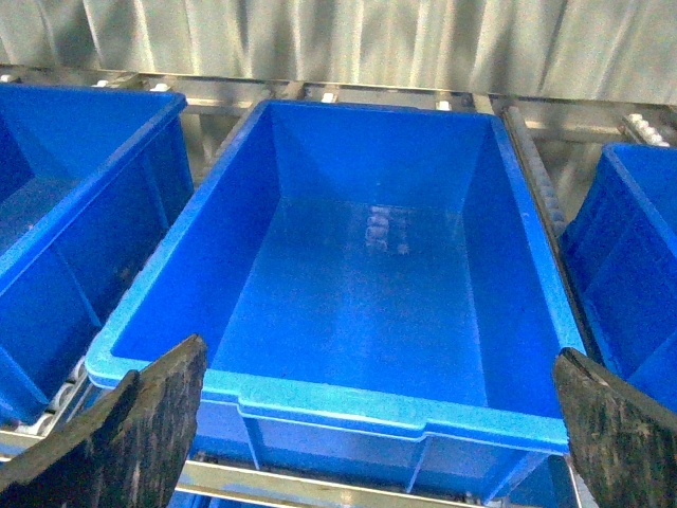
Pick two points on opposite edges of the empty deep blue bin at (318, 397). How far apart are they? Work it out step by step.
Actual size ≈ 34.8 cm
Opposite edges: (153, 256), (574, 323)
Size in the image = √((574 − 153)² + (323 − 256)²) = 426 px
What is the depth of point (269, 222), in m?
0.678
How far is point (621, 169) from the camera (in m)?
0.490
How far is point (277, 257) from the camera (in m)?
0.624
